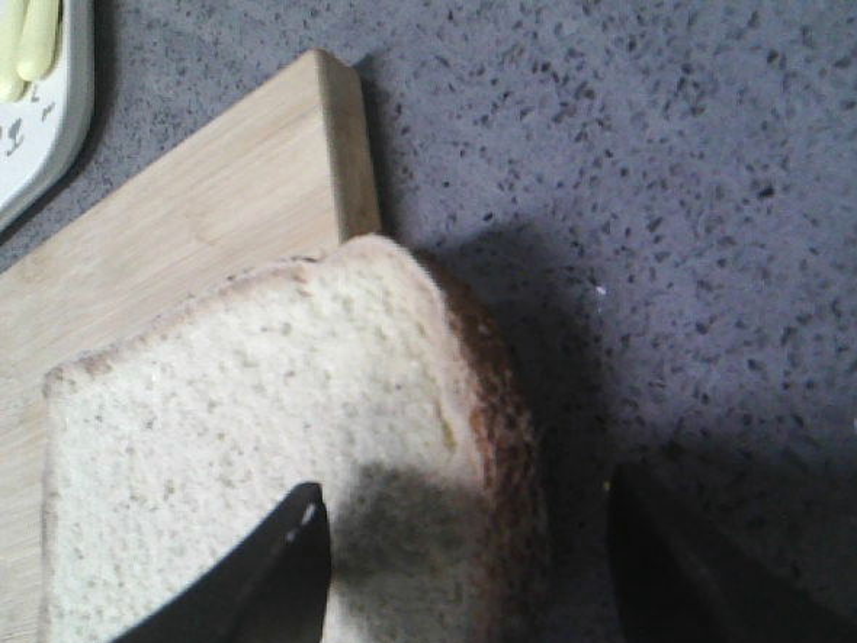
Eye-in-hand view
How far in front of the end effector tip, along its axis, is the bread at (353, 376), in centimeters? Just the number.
2.5
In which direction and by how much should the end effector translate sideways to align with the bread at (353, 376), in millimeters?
left 23
